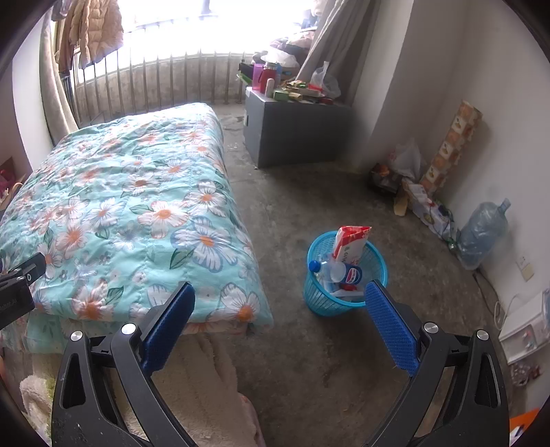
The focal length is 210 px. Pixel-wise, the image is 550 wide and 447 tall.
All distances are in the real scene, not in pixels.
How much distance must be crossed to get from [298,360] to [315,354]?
0.06m

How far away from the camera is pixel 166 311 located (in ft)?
0.26

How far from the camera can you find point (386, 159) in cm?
129.2

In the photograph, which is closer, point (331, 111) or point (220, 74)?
point (331, 111)

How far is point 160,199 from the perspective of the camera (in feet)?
0.85

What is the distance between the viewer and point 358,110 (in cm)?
117.5

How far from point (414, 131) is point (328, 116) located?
665mm

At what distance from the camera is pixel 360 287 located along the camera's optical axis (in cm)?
61.8

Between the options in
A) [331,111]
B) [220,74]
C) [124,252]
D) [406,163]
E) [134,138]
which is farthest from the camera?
[220,74]

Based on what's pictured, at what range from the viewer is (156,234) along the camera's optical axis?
218 millimetres

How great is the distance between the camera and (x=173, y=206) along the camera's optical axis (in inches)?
9.97

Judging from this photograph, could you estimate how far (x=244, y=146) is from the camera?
133.9cm

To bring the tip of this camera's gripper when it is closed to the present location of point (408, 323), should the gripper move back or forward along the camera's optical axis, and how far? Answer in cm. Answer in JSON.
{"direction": "back", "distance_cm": 5.9}

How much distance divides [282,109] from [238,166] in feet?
1.37

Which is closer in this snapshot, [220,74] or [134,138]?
[134,138]

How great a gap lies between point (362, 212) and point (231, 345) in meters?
0.89

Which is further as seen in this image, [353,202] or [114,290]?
[353,202]

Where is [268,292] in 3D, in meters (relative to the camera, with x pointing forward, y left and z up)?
(0.718, 0.046, -0.230)

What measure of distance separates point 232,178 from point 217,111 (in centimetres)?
114.9

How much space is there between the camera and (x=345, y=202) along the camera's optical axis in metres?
1.10

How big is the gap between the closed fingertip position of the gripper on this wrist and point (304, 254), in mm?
726

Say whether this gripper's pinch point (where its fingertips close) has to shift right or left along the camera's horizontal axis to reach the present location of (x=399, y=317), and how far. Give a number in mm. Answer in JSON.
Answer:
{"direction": "right", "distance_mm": 50}

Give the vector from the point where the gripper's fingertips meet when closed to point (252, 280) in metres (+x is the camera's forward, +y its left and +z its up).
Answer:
(0.107, 0.034, -0.026)

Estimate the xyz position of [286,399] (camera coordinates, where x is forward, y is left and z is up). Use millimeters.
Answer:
(484, -14, -528)

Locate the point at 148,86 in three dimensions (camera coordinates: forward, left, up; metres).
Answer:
(1.494, 1.365, 1.433)

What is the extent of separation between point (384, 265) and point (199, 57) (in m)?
2.30

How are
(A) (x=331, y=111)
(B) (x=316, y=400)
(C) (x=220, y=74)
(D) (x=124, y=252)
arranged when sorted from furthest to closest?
(C) (x=220, y=74), (A) (x=331, y=111), (B) (x=316, y=400), (D) (x=124, y=252)
